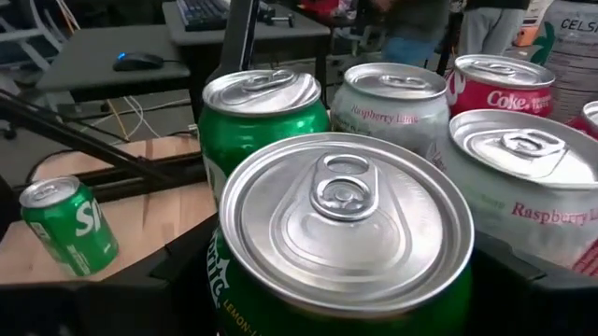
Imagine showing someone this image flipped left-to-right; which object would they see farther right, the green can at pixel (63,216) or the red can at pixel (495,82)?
the green can
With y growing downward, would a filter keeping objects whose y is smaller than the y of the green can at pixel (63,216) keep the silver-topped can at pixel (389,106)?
yes
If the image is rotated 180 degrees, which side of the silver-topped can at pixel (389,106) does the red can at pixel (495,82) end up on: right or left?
left
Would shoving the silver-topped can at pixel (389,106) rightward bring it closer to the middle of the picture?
no
